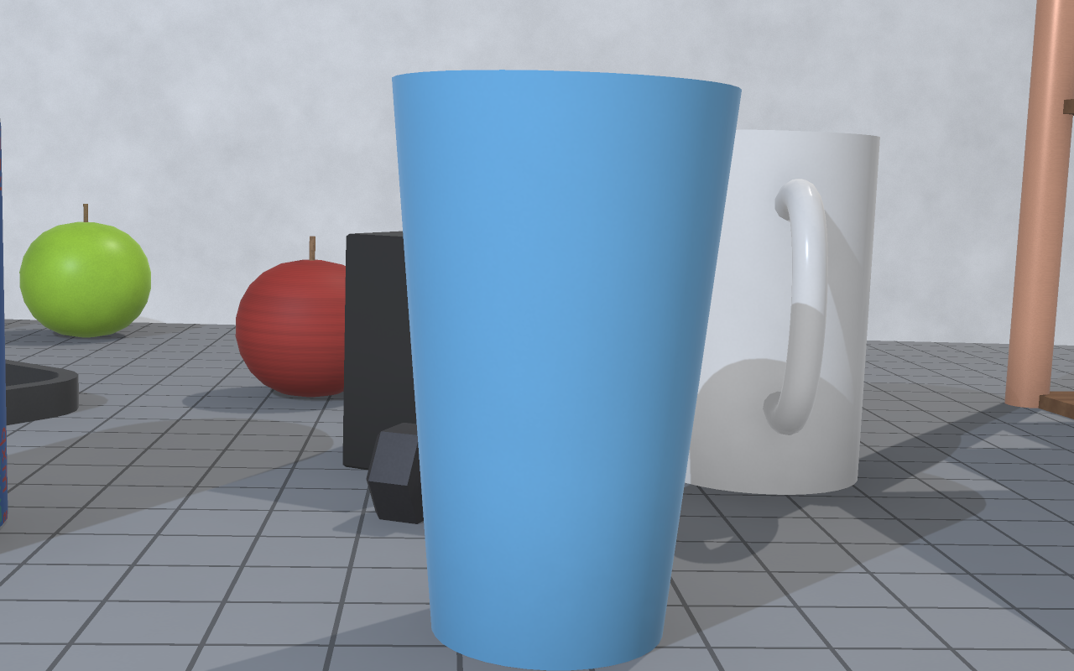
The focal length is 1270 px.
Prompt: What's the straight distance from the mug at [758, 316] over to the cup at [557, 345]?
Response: roughly 17 cm

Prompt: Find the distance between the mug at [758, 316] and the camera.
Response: roughly 39 cm

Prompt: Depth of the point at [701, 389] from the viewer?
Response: roughly 40 cm

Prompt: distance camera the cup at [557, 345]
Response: roughly 23 cm

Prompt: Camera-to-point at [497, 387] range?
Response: roughly 24 cm

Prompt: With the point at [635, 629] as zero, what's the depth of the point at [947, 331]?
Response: roughly 77 cm

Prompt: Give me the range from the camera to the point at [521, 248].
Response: roughly 23 cm

